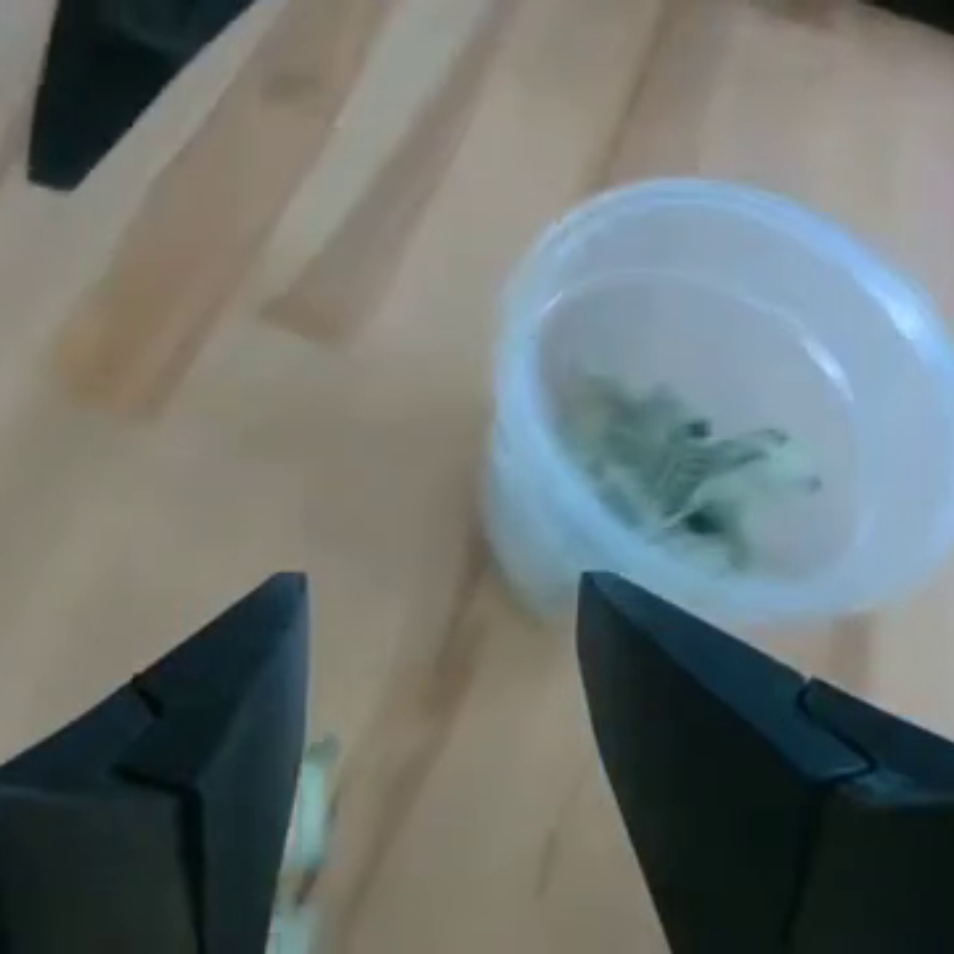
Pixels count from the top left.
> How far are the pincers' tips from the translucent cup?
16.5cm
